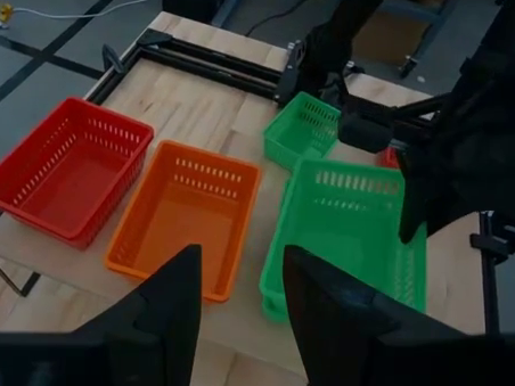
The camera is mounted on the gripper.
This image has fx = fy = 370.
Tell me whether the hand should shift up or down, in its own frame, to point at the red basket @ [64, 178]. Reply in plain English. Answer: To aim directly at the red basket @ [64, 178], the end effector must shift, in its own frame, down.
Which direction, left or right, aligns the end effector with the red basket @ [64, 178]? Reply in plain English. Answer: It's left for the red basket @ [64, 178].
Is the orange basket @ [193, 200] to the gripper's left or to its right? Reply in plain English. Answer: It's left for the orange basket @ [193, 200].
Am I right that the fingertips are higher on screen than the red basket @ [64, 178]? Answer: No.
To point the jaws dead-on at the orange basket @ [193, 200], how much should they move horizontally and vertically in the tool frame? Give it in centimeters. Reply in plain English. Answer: The gripper should go 3.5 cm left and 8.7 cm down.
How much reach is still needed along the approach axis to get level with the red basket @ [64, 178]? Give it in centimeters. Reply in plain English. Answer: Approx. 30.4 cm.
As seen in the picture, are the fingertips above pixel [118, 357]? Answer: Yes.
